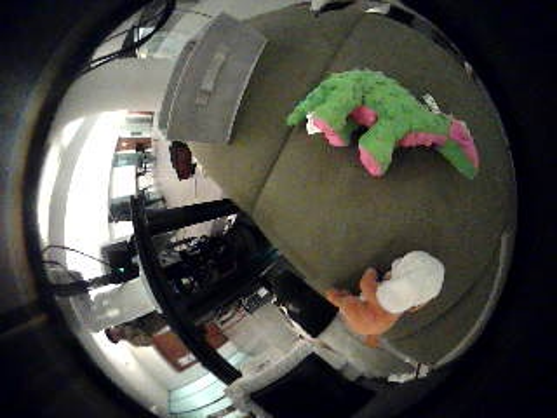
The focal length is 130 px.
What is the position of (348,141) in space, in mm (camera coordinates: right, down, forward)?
(103, -90, 158)

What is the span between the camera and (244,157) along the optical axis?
320 millimetres

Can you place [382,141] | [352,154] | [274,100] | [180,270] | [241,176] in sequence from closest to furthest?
[382,141]
[352,154]
[274,100]
[241,176]
[180,270]

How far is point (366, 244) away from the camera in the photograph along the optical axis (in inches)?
7.43

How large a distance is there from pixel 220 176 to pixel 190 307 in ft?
1.199

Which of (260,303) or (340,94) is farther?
(260,303)

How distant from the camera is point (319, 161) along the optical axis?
0.714 ft

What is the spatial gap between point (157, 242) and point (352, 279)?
50.6cm

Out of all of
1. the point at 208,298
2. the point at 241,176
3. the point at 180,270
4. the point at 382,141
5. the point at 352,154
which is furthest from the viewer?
the point at 180,270

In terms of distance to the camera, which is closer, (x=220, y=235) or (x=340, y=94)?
(x=340, y=94)

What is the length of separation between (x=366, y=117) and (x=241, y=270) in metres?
0.371

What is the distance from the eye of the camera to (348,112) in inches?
4.66

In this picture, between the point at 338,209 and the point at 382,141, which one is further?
the point at 338,209

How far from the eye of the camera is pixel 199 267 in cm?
55.4

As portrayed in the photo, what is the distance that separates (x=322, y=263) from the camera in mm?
247

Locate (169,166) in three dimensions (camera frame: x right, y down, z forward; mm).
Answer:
(-2283, -855, 2268)

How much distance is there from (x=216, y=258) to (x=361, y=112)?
0.757 metres

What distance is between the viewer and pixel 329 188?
0.215 metres

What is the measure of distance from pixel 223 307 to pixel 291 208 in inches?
17.91

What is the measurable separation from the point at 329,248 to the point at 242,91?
420 mm

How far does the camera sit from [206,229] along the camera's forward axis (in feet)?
5.143

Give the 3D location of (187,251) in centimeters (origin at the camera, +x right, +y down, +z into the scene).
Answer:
(-37.4, 19.3, 47.1)

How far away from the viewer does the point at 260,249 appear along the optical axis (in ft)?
1.651
